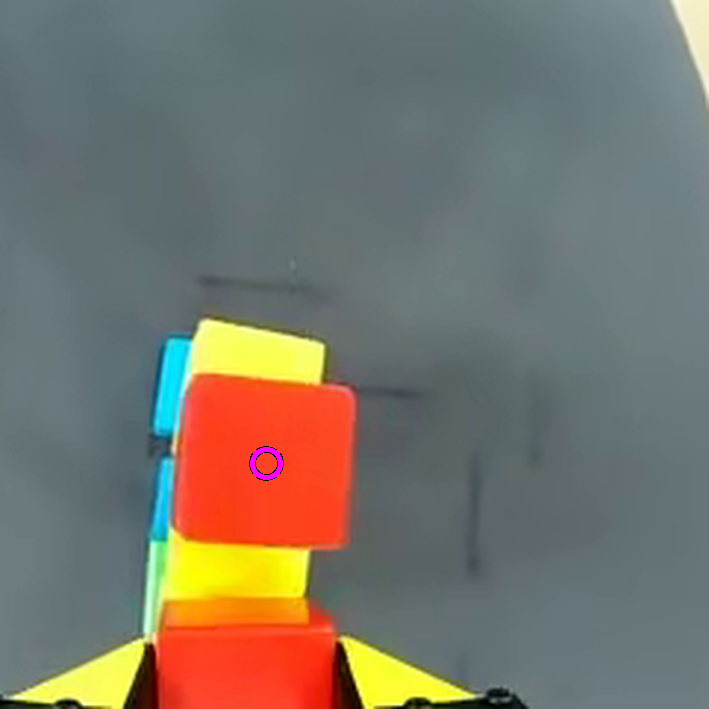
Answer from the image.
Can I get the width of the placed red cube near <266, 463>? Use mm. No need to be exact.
32 mm, roughly.
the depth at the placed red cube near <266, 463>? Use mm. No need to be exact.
It's roughly 109 mm from the lens.
